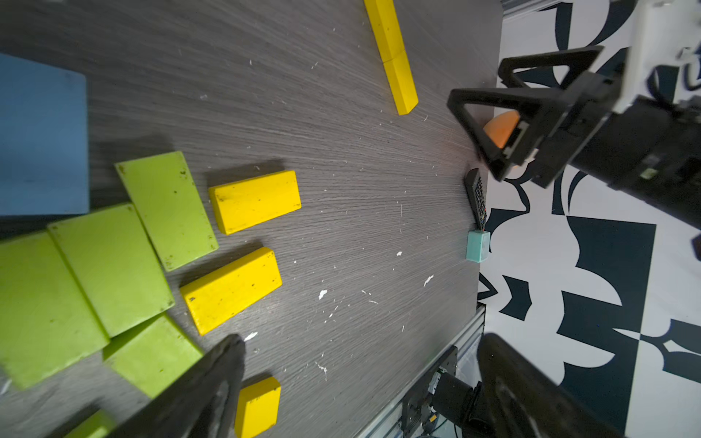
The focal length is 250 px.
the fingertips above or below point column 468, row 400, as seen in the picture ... above
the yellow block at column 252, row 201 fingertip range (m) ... 0.12
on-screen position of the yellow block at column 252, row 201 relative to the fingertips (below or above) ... above
